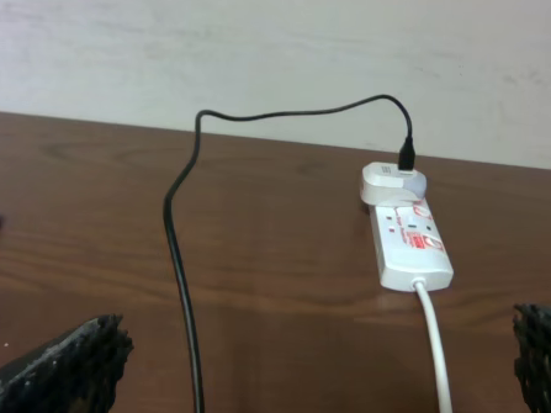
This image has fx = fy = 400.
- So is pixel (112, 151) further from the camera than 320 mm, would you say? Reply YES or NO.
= YES.
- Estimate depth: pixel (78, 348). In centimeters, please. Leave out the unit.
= 8.3
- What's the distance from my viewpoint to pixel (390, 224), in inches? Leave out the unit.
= 15.4
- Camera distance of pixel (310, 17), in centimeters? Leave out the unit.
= 52.1
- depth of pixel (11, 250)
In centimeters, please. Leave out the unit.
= 37.5
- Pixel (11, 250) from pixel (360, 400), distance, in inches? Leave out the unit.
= 12.7
